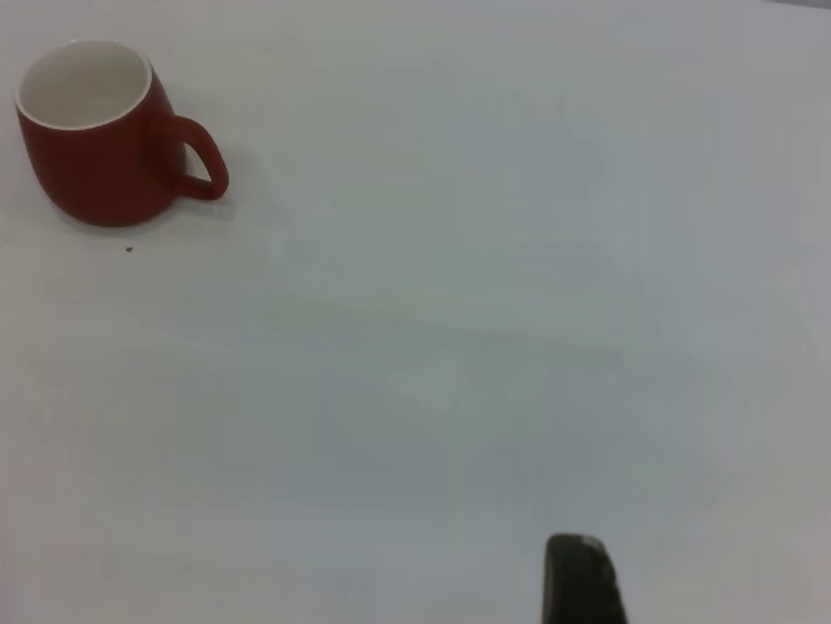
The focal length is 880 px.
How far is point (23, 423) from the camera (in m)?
0.51
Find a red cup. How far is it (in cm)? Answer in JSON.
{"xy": [104, 138], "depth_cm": 51.3}
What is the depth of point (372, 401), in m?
0.52
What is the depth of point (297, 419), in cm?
51.7
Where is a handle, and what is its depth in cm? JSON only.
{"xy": [173, 126], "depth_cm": 53.7}
